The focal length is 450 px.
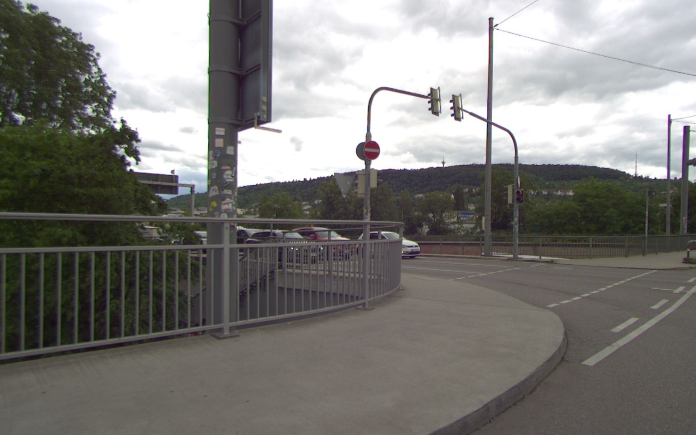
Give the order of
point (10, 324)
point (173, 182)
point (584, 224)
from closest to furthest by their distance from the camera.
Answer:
1. point (10, 324)
2. point (173, 182)
3. point (584, 224)

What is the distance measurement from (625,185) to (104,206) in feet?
215

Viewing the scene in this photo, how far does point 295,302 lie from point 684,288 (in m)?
11.0

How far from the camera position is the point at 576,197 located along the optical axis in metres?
62.1

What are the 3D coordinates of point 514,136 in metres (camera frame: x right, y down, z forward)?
(7.80, -3.63, 20.74)

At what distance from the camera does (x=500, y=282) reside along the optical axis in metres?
12.3

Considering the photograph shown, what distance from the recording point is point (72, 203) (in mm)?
12643

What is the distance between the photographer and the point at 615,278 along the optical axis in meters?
13.0

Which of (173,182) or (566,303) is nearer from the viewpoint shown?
(566,303)

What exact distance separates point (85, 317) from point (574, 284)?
13.7 m

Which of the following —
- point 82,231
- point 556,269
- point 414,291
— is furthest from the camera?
point 556,269

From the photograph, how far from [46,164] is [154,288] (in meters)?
9.51

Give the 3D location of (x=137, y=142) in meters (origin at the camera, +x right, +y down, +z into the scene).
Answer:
(-6.34, -2.18, 13.97)

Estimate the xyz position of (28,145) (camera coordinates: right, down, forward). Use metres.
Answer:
(-8.90, -1.91, 13.03)

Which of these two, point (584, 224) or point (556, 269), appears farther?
point (584, 224)

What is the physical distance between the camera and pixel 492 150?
22352mm

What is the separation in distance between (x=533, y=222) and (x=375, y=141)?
186 ft

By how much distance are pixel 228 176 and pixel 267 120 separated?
32.4 inches

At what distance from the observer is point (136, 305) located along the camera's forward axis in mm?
12714

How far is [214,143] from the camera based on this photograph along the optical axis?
5508 mm

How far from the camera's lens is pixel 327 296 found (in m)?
13.5

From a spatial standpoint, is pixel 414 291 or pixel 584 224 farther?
pixel 584 224

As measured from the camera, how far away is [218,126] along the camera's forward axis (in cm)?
546
